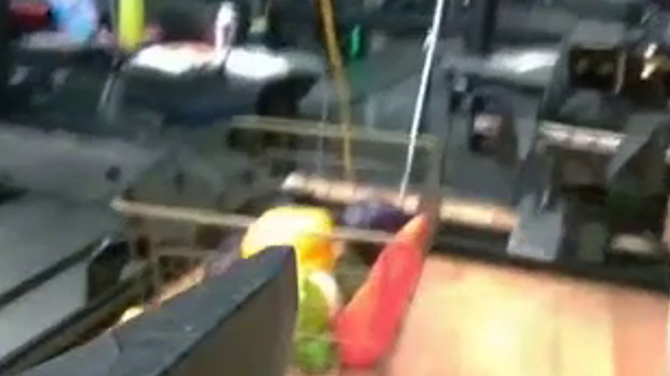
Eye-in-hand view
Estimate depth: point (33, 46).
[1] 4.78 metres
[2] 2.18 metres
2
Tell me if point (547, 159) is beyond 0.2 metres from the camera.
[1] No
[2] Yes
2
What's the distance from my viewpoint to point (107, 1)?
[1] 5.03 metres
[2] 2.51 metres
2
